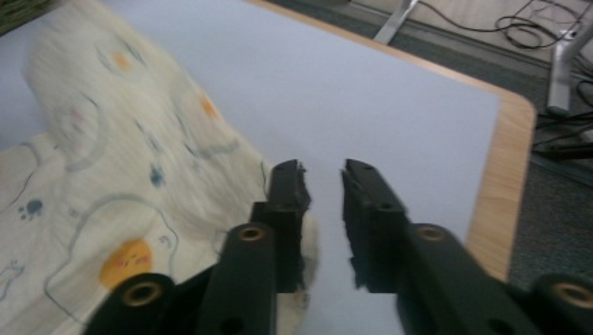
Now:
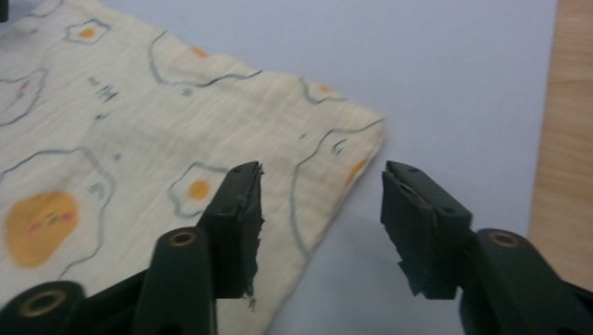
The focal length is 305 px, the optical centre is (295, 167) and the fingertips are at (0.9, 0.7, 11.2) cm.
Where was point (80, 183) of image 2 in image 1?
[153, 234]
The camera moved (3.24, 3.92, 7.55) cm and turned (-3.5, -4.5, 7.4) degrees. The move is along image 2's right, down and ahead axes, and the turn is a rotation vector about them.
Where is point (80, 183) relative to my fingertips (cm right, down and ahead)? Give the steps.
Match in image 1: (153, 234)
Lens distortion: small
With the camera's turn undone = (153, 234) rotated by (3.5, 4.5, -7.4) degrees = (191, 228)
Disparity in x = 191 − 80 = 111 px
Pixels from centre = 191 − 295 = -104 px
Depth = (focal length × move right − pixels from centre × move ahead) / disparity = (305 × 3.24 − (-104) × 7.55) / 111 = (988.2 − (-785.2)) / 111 = 1773.4 / 111 = 16.0 cm
Right of the camera ≈ -11.5 cm
Down from the camera ≈ 0.9 cm
From the fingertips = (right, down, depth) − fingertips = (-11.5, 0.9, 16.0) − (0.9, 0.7, 11.2) = (-12.4, 0.2, 4.8) cm
Between the fingers? no
